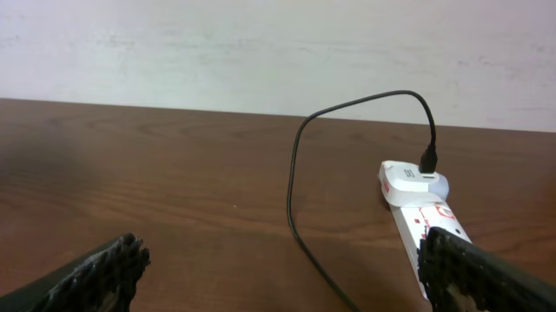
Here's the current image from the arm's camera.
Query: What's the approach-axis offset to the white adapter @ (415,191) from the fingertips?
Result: Around 0.210 meters.
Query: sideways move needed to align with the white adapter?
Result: Right: 0.162 meters.
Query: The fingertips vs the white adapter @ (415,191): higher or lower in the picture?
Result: Lower.
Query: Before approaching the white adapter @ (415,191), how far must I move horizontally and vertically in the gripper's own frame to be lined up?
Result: Right: 0.162 meters, then down: 0.103 meters.
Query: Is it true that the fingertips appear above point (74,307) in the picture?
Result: Yes.
